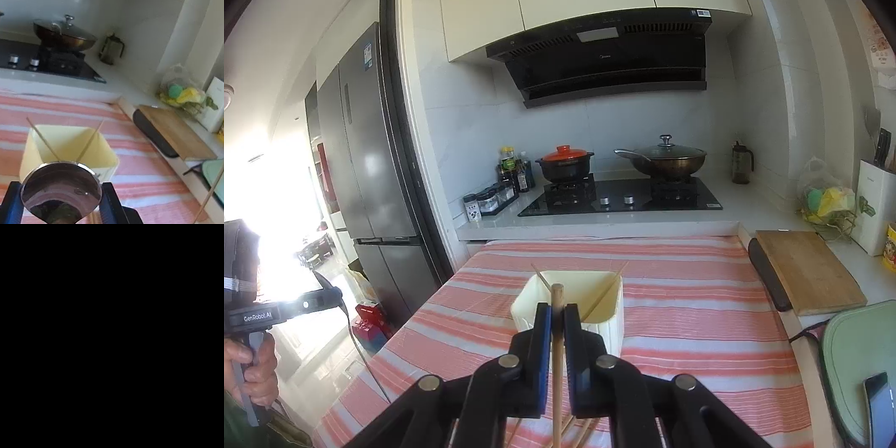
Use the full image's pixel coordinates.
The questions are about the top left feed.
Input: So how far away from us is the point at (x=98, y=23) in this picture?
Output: 1403mm
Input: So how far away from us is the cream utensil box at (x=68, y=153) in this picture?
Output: 488mm
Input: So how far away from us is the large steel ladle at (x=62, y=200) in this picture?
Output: 114mm
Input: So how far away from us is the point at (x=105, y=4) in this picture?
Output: 1356mm
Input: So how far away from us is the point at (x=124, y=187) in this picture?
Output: 578mm
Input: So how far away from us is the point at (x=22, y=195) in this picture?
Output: 104mm
